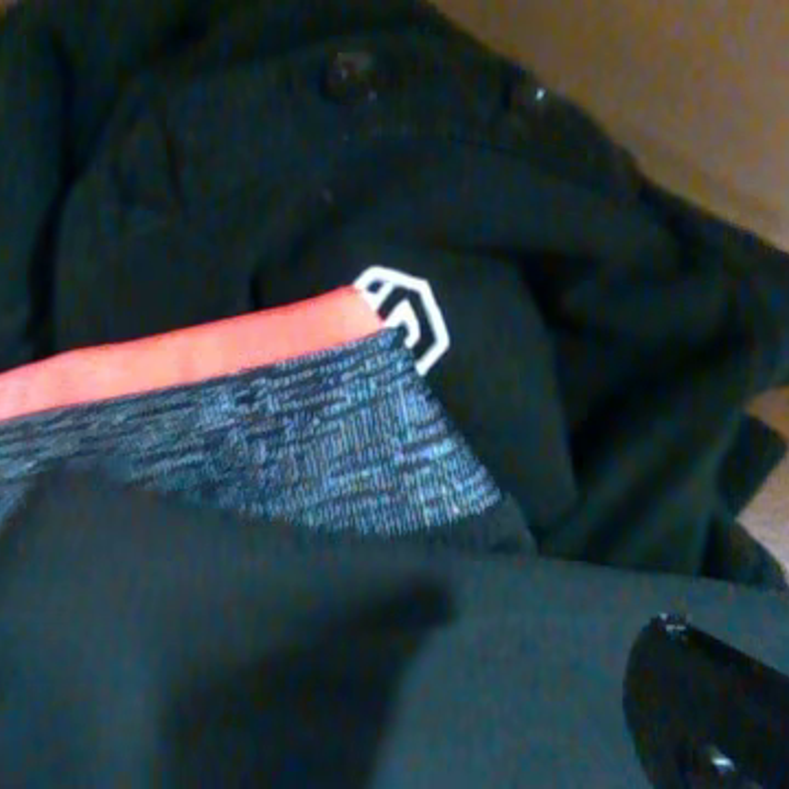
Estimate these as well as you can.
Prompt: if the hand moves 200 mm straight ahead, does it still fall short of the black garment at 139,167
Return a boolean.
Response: false

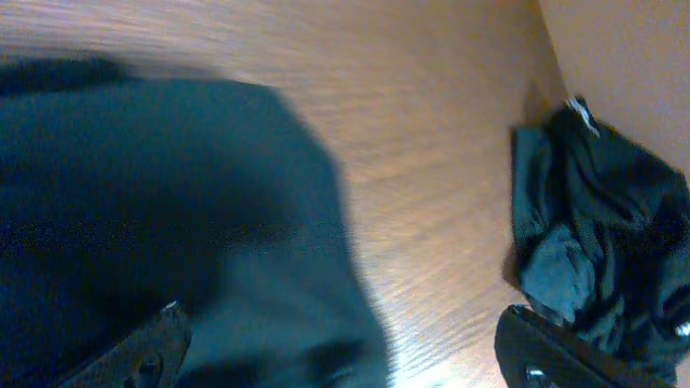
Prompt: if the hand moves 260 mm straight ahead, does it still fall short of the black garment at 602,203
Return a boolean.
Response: false

